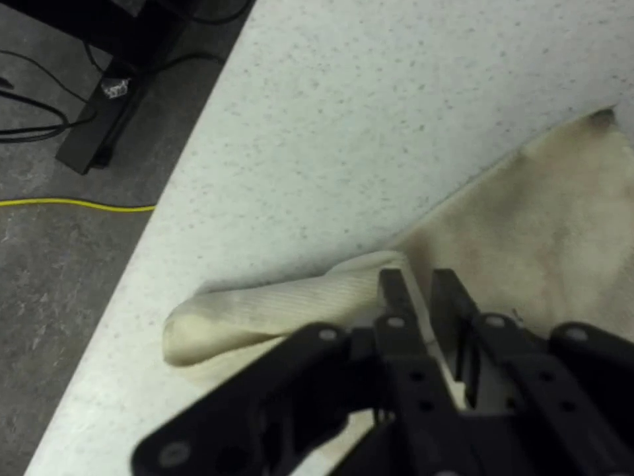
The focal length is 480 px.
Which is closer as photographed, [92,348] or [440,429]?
[440,429]

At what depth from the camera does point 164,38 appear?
1031 millimetres

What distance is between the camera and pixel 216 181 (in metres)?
0.242

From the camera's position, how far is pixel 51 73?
3.459 ft

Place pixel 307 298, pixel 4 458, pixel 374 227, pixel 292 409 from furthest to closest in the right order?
pixel 4 458 → pixel 374 227 → pixel 307 298 → pixel 292 409

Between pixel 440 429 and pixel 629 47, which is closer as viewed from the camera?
pixel 440 429

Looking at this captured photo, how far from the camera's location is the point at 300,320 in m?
0.218

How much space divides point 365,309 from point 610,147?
0.141 meters

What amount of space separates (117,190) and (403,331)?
1112 mm

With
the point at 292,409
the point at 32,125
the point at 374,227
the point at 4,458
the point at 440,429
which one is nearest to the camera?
the point at 440,429

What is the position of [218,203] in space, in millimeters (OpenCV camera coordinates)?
(-49, -17, 244)

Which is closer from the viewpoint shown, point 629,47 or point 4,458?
point 629,47

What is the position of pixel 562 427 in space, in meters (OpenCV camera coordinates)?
(0.042, 0.032, 0.081)

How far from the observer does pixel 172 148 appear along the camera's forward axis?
110.6 centimetres

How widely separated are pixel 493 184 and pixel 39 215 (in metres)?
1.129

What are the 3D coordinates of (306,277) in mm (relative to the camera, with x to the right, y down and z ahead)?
(-5, 21, 249)

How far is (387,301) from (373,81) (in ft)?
0.420

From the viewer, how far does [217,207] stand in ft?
0.800

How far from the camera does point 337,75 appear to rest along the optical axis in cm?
23.1

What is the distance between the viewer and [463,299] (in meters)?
0.142

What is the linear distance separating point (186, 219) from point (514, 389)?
18.7 cm

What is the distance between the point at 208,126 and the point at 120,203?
3.186 ft

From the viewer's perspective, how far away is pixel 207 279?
250 millimetres
